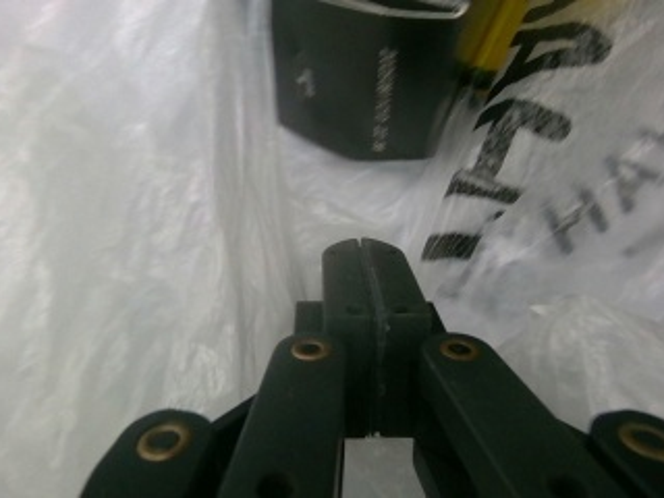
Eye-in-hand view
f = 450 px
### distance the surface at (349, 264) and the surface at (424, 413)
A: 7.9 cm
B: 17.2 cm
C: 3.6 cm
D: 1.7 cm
C: 3.6 cm

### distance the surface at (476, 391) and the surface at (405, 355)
1.7 cm

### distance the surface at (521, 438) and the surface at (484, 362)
1.6 cm

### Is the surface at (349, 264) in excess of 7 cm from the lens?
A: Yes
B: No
A: Yes

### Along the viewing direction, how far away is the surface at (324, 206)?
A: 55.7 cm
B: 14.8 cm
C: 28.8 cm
B: 14.8 cm

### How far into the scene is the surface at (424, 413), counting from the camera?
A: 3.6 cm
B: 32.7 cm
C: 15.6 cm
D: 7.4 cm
D: 7.4 cm

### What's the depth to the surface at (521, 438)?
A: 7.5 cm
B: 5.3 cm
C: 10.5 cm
B: 5.3 cm

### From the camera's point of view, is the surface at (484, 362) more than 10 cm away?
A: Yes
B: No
B: No

